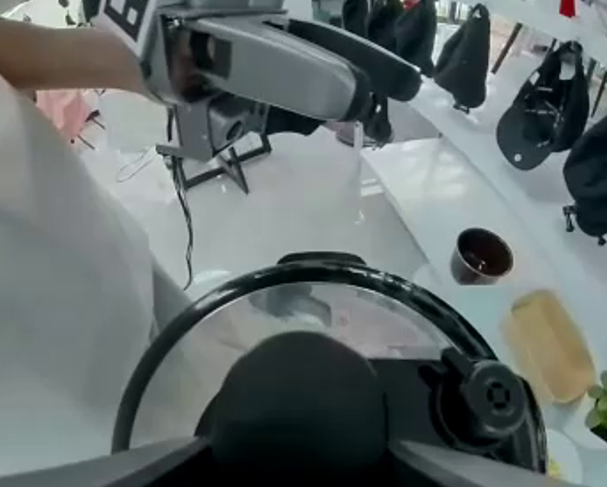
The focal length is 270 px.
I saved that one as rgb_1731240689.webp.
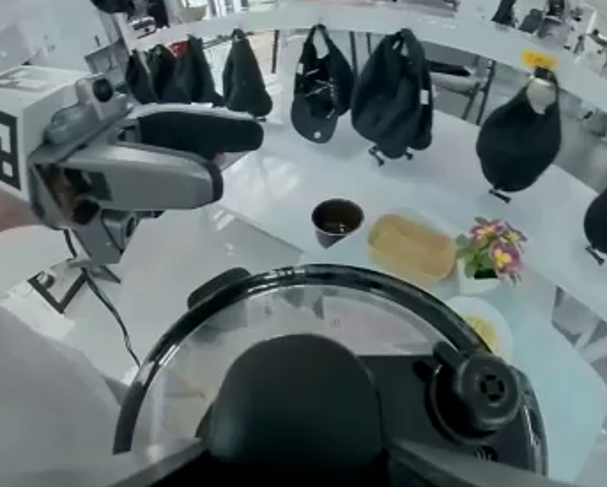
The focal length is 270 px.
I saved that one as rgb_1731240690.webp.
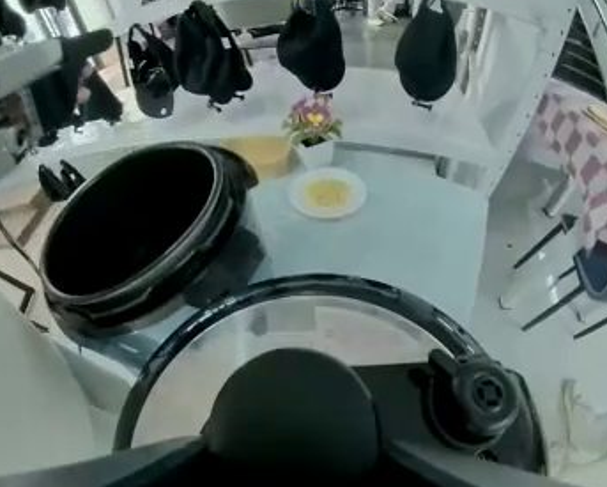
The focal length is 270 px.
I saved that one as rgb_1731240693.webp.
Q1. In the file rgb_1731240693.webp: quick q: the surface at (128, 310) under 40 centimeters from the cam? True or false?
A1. True

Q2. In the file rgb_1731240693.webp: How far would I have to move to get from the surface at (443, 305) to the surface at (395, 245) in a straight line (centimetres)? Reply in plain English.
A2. distance from the surface at (443, 305) to the surface at (395, 245) is roughly 13.3 centimeters

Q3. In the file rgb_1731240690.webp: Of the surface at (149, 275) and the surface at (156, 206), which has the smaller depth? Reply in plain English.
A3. Between the surface at (149, 275) and the surface at (156, 206), the one more in the foreground is the surface at (156, 206).

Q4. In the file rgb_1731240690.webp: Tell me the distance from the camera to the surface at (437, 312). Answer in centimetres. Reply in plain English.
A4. The z-distance from the camera to the surface at (437, 312) is 14.7 centimeters.

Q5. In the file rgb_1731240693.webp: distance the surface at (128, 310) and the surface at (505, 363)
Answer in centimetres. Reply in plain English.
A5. The vector from the surface at (128, 310) to the surface at (505, 363) has a length of 128.4 centimeters.

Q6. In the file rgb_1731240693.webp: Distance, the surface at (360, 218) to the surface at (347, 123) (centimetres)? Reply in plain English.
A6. As the crow flies, the surface at (360, 218) to the surface at (347, 123) is 43.5 centimeters.

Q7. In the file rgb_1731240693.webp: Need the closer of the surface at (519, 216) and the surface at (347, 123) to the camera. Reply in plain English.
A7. The nearer to the camera, of the surface at (519, 216) and the surface at (347, 123), is the surface at (347, 123).

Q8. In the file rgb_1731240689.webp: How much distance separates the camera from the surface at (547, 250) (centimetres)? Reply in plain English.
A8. In camera coordinates, the surface at (547, 250) has a depth of 48.0 centimeters.

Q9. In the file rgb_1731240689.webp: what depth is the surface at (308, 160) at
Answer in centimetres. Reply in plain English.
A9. From where the picture was taken, the surface at (308, 160) is about 181.8 centimeters away.

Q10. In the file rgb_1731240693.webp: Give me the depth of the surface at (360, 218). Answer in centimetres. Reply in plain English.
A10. Seen from the camera, the surface at (360, 218) lies at a depth of 50.5 centimeters.

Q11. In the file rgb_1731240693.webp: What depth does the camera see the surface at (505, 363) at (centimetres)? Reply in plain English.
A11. From the lens, the surface at (505, 363) is about 88.3 centimeters away.

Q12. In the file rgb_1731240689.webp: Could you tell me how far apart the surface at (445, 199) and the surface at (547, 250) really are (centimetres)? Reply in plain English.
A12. Measured in 3D, the distance from the surface at (445, 199) to the surface at (547, 250) is 75.4 centimeters.

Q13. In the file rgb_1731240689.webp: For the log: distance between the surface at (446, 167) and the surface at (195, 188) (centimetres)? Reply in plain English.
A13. The surface at (195, 188) lies at a distance from the surface at (446, 167) of about 149.9 centimeters.

